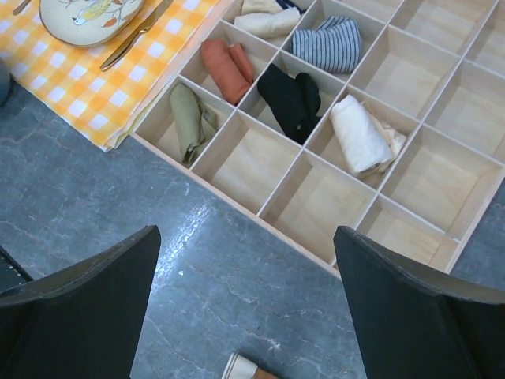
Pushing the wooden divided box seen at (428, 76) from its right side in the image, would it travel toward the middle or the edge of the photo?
the middle
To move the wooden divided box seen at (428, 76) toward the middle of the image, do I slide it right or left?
left
